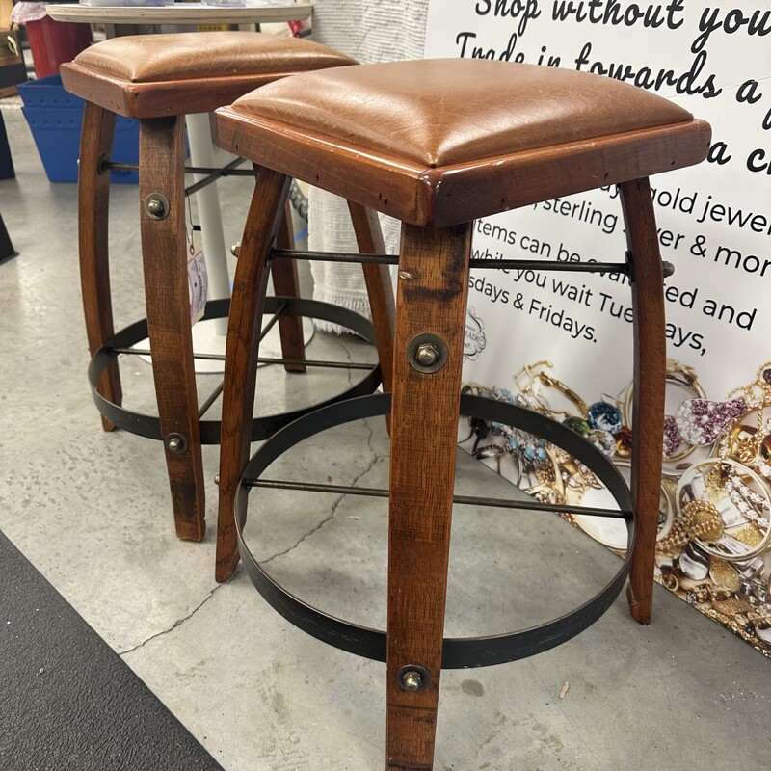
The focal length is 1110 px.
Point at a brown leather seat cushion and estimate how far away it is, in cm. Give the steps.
Location: (456, 109)
Edge pixels: (232, 105), (691, 117)
Apparent size = √((691 − 232)² + (117 − 105)²) = 459 px
Real size ≈ 45.1 cm
Depth = focal length × real size ÷ apparent size = 1110 × 45.1 ÷ 459 = 109.1 cm
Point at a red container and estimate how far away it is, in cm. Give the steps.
Location: (55, 43)
Edge pixels: (32, 55), (90, 26)
Apparent size = √((90 − 32)² + (55 − 26)²) = 65 px
Real size ≈ 21.0 cm
Depth = focal length × real size ÷ apparent size = 1110 × 21.0 ÷ 65 = 358.6 cm
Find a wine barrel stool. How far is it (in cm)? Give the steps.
Location: (161, 194)
Edge pixels: (172, 36), (180, 537)
Apparent size = √((180 − 172)² + (537 − 36)²) = 501 px
Real size ≈ 65.5 cm
Depth = focal length × real size ÷ apparent size = 1110 × 65.5 ÷ 501 = 145.1 cm
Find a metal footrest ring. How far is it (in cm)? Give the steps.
Location: (452, 645)
Edge pixels: (235, 520), (631, 552)
Apparent size = √((631 − 235)² + (552 − 520)²) = 397 px
Real size ≈ 45.9 cm
Depth = focal length × real size ÷ apparent size = 1110 × 45.9 ÷ 397 = 128.3 cm
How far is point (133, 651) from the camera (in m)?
1.464
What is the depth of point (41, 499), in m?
1.725
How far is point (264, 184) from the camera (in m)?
1.289
